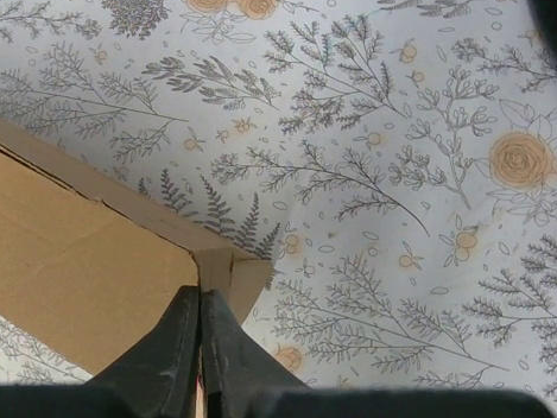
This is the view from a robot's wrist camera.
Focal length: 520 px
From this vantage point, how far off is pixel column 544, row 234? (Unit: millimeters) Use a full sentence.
Looking through the camera, pixel column 544, row 234 is about 369 mm away.
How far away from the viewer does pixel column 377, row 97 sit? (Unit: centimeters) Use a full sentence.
The distance from the camera to pixel column 377, row 97 is 39.0 cm.
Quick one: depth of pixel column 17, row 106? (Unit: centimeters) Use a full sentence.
The estimated depth of pixel column 17, row 106 from the camera is 40.2 cm.
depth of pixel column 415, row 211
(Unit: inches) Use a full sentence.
From the lens, pixel column 415, row 211 is about 14.8 in away.
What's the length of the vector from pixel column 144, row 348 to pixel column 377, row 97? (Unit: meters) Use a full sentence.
The real-world distance between pixel column 144, row 348 and pixel column 377, row 97 is approximately 0.332 m.
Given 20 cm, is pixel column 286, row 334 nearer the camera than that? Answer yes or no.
No
